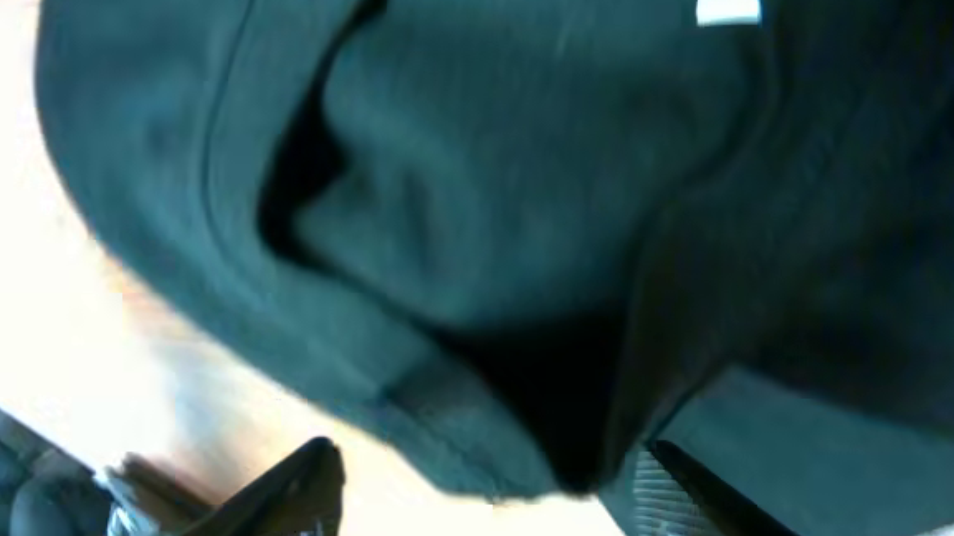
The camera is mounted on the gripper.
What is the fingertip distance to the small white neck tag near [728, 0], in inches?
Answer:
3.4 inches
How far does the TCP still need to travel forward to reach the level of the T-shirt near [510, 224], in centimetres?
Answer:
1.4 centimetres
